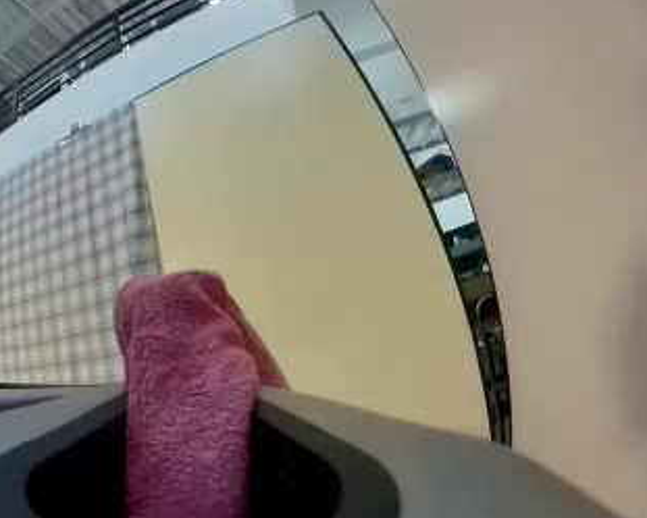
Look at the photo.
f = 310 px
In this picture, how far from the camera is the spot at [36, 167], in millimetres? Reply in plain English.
The camera sees the spot at [36, 167] at a depth of 828 millimetres.
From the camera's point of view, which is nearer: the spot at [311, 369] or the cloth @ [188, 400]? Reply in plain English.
Of the two, the spot at [311, 369] and the cloth @ [188, 400], the one nearest the camera is the cloth @ [188, 400].
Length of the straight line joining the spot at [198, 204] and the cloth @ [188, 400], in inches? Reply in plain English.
As the crow flies, the spot at [198, 204] to the cloth @ [188, 400] is 30.5 inches.
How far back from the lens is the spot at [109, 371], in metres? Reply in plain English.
Looking through the camera, the spot at [109, 371] is about 0.724 metres away.
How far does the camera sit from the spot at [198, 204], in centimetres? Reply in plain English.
From the lens, the spot at [198, 204] is about 77.7 centimetres away.
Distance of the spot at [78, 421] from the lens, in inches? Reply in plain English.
The spot at [78, 421] sits 2.3 inches from the camera.
